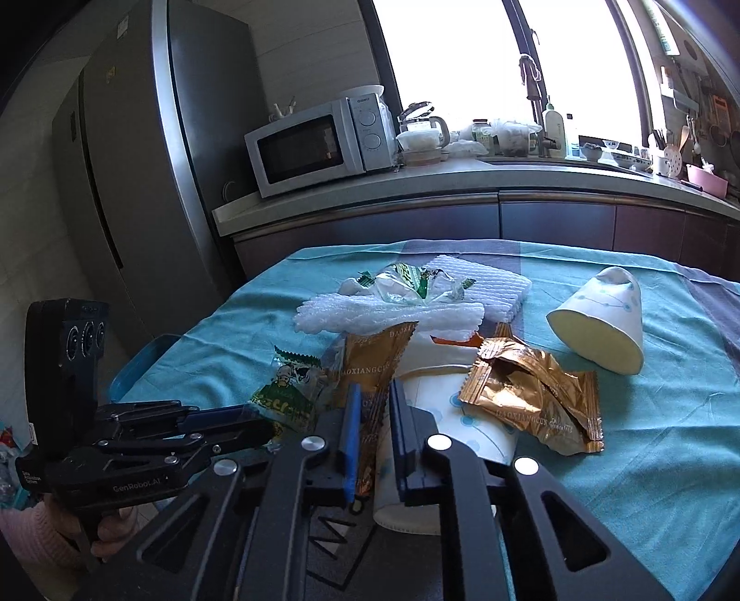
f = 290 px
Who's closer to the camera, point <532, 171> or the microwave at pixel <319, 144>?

Point <532, 171>

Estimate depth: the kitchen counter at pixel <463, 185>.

55.3 cm

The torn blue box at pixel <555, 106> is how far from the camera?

Not in this picture

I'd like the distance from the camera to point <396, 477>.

7.1 cm

